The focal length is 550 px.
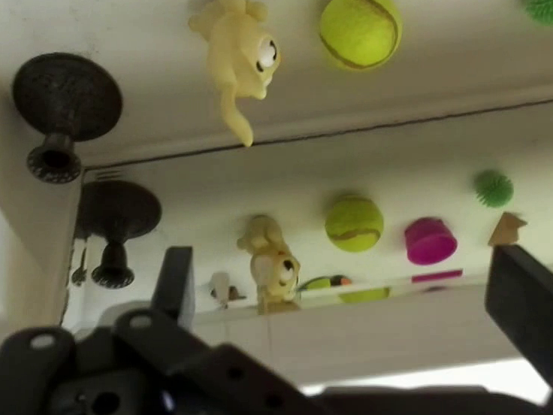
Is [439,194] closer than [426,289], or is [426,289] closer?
[426,289]

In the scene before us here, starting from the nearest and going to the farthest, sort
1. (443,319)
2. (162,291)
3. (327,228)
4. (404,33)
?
(162,291), (443,319), (404,33), (327,228)

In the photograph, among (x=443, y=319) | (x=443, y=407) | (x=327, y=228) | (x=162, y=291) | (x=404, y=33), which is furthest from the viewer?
(x=327, y=228)

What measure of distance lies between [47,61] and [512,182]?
19.52 inches

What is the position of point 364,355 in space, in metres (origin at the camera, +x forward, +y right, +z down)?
(0.341, 0.053, 0.090)

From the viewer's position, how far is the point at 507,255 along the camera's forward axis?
15.4 cm

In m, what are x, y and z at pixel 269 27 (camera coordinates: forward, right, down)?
(0.450, -0.006, -0.148)

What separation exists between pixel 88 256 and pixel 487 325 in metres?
0.366

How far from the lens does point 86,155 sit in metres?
0.528

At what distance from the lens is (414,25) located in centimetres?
46.9

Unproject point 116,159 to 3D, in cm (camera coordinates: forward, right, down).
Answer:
(53.7, -15.9, -4.7)

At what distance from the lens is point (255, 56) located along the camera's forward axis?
14.24 inches

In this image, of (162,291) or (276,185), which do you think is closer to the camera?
(162,291)

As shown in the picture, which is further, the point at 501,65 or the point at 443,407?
the point at 501,65

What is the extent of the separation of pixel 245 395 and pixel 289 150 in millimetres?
478

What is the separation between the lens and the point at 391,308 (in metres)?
0.379

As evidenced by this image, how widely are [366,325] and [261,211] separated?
10.66 inches

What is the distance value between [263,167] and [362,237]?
13.3 cm

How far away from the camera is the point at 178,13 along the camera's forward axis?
432 millimetres

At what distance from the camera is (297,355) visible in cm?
34.5

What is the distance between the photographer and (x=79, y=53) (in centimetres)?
44.9

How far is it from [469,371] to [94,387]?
277 millimetres

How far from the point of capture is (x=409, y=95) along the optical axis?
1.730 ft
